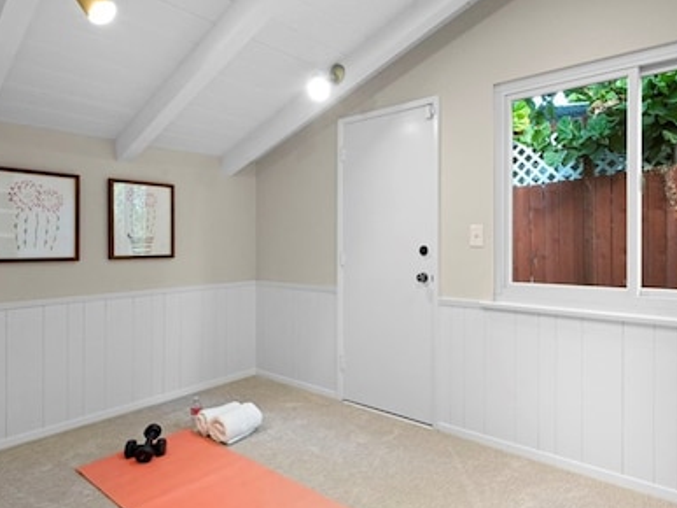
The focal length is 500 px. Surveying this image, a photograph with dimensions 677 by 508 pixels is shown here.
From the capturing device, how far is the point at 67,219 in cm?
310

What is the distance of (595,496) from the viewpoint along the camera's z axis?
220 cm

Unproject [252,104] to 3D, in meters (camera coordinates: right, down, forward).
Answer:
(-0.56, -0.99, 3.31)

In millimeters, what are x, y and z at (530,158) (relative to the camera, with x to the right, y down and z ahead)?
(1060, -524, 2666)

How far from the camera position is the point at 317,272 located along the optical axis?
3.70m

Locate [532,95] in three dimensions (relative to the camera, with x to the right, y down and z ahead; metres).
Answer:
(1.05, -0.85, 2.61)

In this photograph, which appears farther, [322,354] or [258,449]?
[322,354]

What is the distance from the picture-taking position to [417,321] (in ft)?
10.1

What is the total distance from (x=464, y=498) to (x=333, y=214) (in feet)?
6.66

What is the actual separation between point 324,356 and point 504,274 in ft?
4.98

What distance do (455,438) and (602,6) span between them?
2.40 meters

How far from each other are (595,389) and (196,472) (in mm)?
1994

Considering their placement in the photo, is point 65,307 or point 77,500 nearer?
point 77,500

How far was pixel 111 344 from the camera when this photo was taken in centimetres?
332

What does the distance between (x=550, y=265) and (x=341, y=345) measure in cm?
155

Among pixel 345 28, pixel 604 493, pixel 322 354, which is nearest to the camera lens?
pixel 604 493

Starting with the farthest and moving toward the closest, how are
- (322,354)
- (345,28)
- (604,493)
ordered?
1. (322,354)
2. (345,28)
3. (604,493)

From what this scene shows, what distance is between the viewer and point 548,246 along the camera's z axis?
103 inches

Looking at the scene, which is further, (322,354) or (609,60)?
(322,354)

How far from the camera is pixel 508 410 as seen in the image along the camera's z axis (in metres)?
2.67

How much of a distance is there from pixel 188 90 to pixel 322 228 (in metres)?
1.35

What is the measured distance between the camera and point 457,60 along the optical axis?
9.28 ft

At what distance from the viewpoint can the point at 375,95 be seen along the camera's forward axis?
3.25 m
